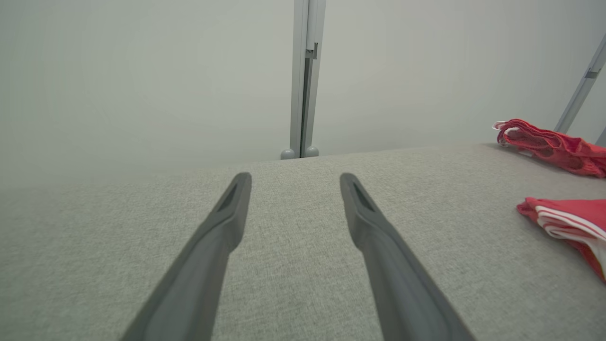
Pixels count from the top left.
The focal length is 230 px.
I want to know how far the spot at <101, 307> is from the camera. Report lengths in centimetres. 13.4 cm
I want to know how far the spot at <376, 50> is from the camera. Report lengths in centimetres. 57.3 cm
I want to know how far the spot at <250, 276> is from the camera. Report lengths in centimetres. 15.7 cm
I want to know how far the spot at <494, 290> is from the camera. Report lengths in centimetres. 15.1 cm
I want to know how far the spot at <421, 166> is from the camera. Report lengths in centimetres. 31.7 cm
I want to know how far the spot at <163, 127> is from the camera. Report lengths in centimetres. 52.5 cm
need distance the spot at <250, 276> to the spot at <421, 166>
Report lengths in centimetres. 26.5 cm
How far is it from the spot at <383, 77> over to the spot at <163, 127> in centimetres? 56.0 cm
